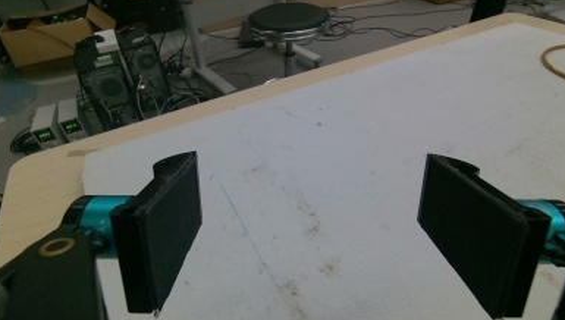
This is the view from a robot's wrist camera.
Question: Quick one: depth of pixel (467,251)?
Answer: 8.2 cm

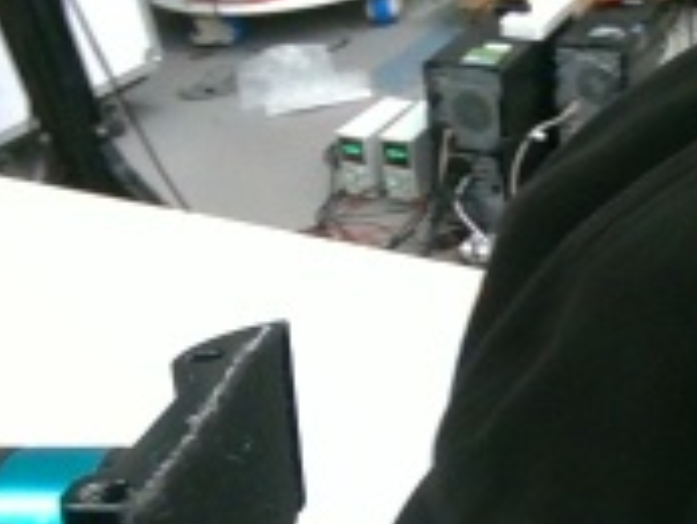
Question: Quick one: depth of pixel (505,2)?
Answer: 176.5 cm

